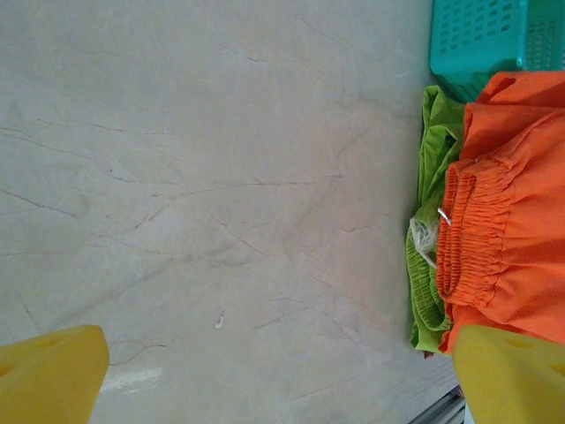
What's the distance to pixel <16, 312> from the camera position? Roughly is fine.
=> ~14 centimeters
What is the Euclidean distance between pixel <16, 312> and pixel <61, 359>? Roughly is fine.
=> ~9 centimeters
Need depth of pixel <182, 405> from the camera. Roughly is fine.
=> ~20 centimeters
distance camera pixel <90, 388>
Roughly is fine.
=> ~9 centimeters
